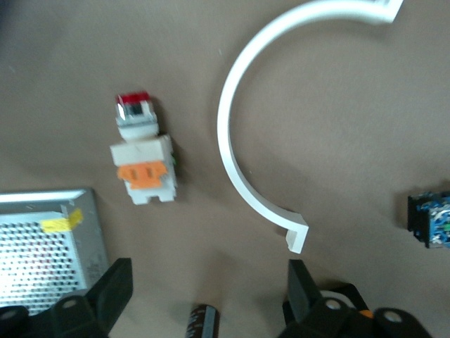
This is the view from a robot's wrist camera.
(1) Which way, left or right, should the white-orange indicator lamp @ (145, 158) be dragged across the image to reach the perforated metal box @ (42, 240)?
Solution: Left
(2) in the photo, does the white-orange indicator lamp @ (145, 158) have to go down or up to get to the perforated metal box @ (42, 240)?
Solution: Down
